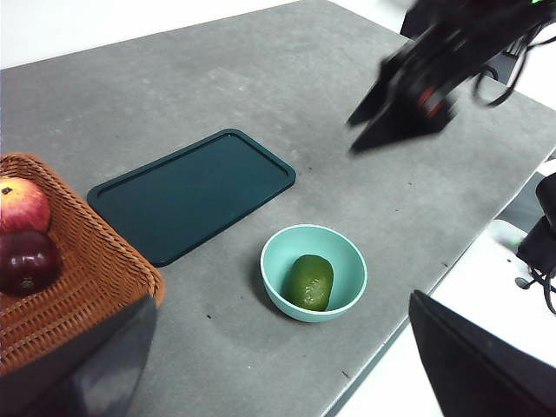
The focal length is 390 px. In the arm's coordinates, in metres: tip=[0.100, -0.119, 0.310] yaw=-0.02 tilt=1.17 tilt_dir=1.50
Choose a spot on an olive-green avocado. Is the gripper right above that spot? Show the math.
Olive-green avocado: at (311, 281)
Where the gripper would land: below the picture
Error right in the picture ≈ 0.054 m
Error up in the picture ≈ 0.188 m
Picture right, in the arm's axes = (cos(yaw), sin(yaw)) = (cos(-0.02), sin(-0.02)) = (1.000, -0.020)
Picture up, in the arm's axes = (-sin(yaw), cos(yaw)) = (0.020, 1.000)
Move = error right × picture right + error up × picture up = 0.054 × (1.000, -0.020) + 0.188 × (0.020, 1.000) = (0.058, 0.187) m
Goal = tip + move = (0.100, -0.119) + (0.058, 0.187) = (0.158, 0.068) m
Length of the move = √(0.058² + 0.187²) = 0.196 m
Lined up (within 0.02 m)? 0.196 ≥ 0.02, so no
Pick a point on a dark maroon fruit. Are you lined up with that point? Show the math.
Dark maroon fruit: at (27, 261)
Where the gripper would land: below the picture
Error right in the picture ≈ -0.229 m
Error up in the picture ≈ 0.176 m
Picture right, in the arm's axes = (cos(yaw), sin(yaw)) = (cos(-0.02), sin(-0.02)) = (1.000, -0.020)
Picture up, in the arm's axes = (-sin(yaw), cos(yaw)) = (0.020, 1.000)
Move = error right × picture right + error up × picture up = -0.229 × (1.000, -0.020) + 0.176 × (0.020, 1.000) = (-0.225, 0.181) m
Goal = tip + move = (0.100, -0.119) + (-0.225, 0.181) = (-0.125, 0.062) m
Length of the move = √((-0.225)² + 0.181²) = 0.289 m
Lined up (within 0.02 m)? 0.289 ≥ 0.02, so no
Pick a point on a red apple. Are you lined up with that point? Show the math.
Red apple: at (19, 203)
Where the gripper would land: below the picture
Error right in the picture ≈ -0.258 m
Error up in the picture ≈ 0.237 m
Picture right, in the arm's axes = (cos(yaw), sin(yaw)) = (cos(-0.02), sin(-0.02)) = (1.000, -0.020)
Picture up, in the arm's axes = (-sin(yaw), cos(yaw)) = (0.020, 1.000)
Move = error right × picture right + error up × picture up = -0.258 × (1.000, -0.020) + 0.237 × (0.020, 1.000) = (-0.253, 0.242) m
Goal = tip + move = (0.100, -0.119) + (-0.253, 0.242) = (-0.153, 0.123) m
Length of the move = √((-0.253)² + 0.242²) = 0.350 m
Lined up (within 0.02 m)? 0.350 ≥ 0.02, so no
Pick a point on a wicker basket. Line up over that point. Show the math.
Wicker basket: at (78, 287)
Where the gripper would land: below the picture
Error right in the picture ≈ -0.195 m
Error up in the picture ≈ 0.183 m
Picture right, in the arm's axes = (cos(yaw), sin(yaw)) = (cos(-0.02), sin(-0.02)) = (1.000, -0.020)
Picture up, in the arm's axes = (-sin(yaw), cos(yaw)) = (0.020, 1.000)
Move = error right × picture right + error up × picture up = -0.195 × (1.000, -0.020) + 0.183 × (0.020, 1.000) = (-0.191, 0.187) m
Goal = tip + move = (0.100, -0.119) + (-0.191, 0.187) = (-0.091, 0.068) m
Length of the move = √((-0.191)² + 0.187²) = 0.267 m
Lined up already (within 0.02 m)? 0.267 ≥ 0.02, so no
